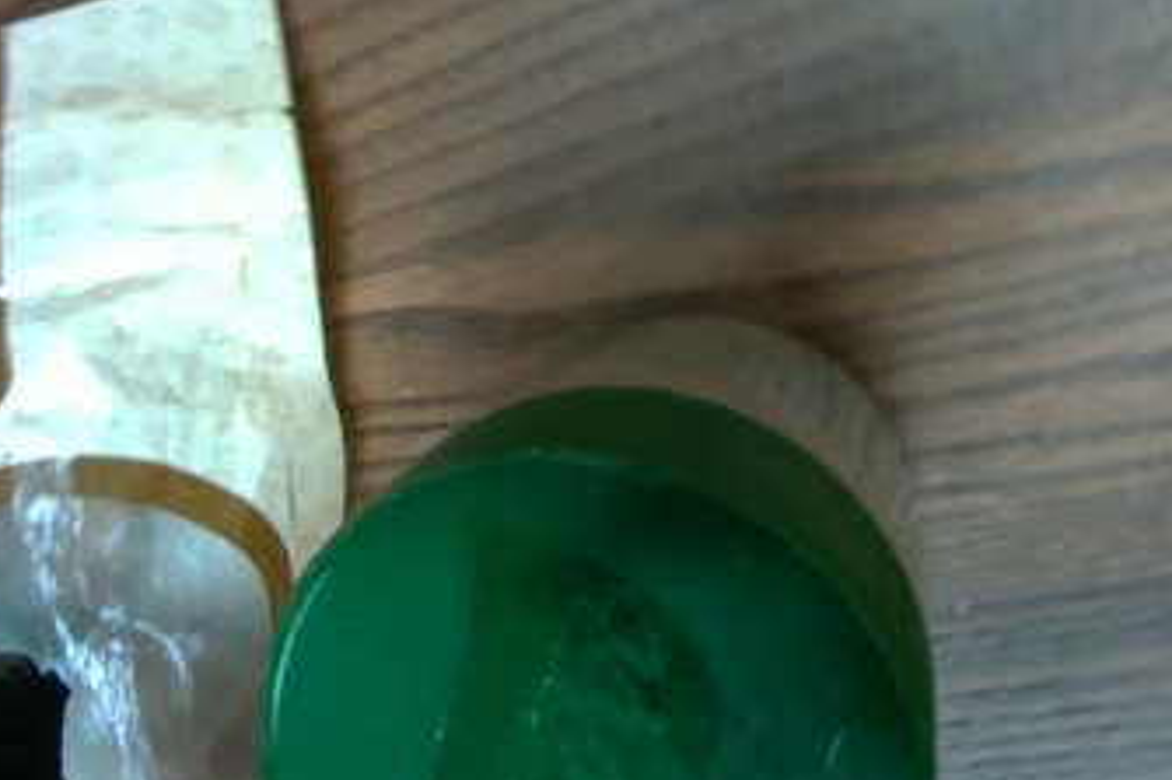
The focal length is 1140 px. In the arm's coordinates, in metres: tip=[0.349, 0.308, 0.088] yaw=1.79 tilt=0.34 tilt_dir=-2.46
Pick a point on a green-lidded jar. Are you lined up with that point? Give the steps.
Green-lidded jar: at (596, 680)
Where the gripper would land: (674, 678)
Offset right in the image ≈ -0.007 m
Offset up in the image ≈ 0.000 m
Image right, in the arm's axes = (cos(yaw), sin(yaw)) = (cos(1.79), sin(1.79)) = (-0.217, 0.976)
Image up, in the arm's axes = (-sin(yaw), cos(yaw)) = (-0.976, -0.217)
Move = offset right × image right + offset up × image up = -0.007 × (-0.217, 0.976) + 0.000 × (-0.976, -0.217) = (0.002, -0.007) m
New position = tip + move = (0.349, 0.308) + (0.002, -0.007) = (0.351, 0.301) m
Length of the move = √(0.002² + (-0.007)²) = 0.007 m
Lined up (within 0.02 m)? 0.007 < 0.02, so yes
